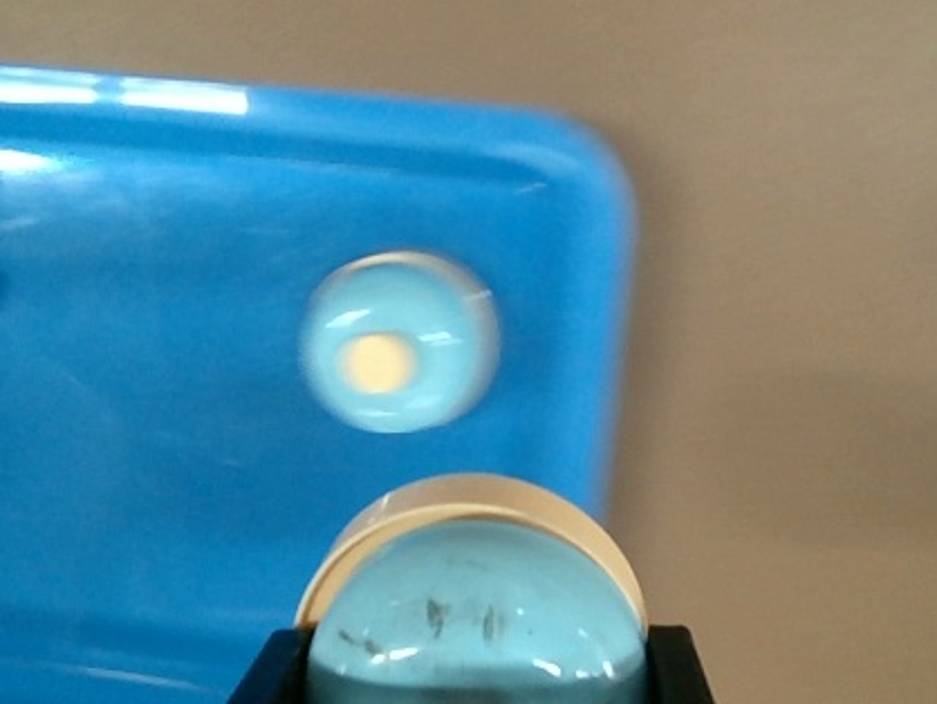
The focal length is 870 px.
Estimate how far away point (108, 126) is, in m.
0.30
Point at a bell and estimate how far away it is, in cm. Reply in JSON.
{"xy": [471, 698], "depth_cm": 12.3}
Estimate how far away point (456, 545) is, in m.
0.13
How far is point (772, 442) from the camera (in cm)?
31.5
